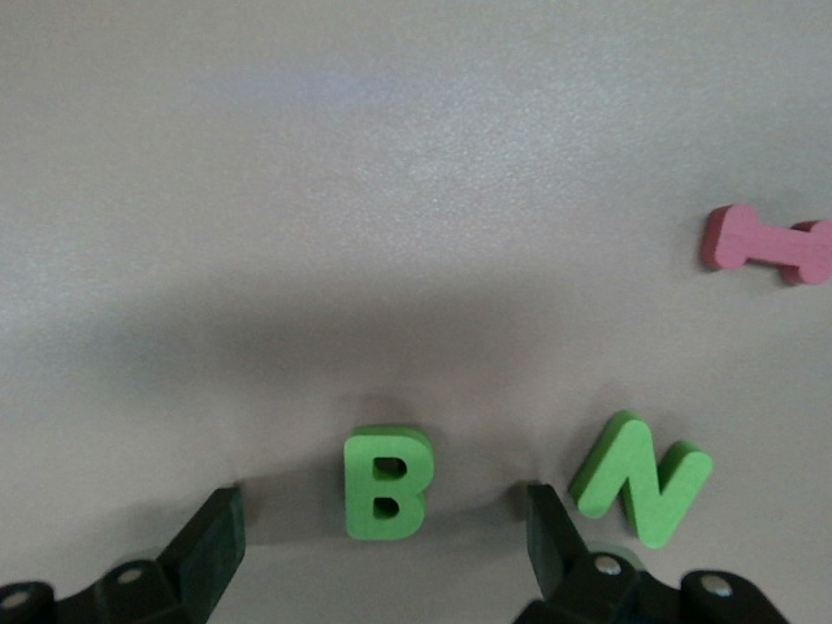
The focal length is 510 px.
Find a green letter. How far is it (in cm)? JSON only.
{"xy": [388, 460], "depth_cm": 14.5}
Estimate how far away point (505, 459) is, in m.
0.147
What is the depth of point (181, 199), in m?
0.135
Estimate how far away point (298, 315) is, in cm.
14.0
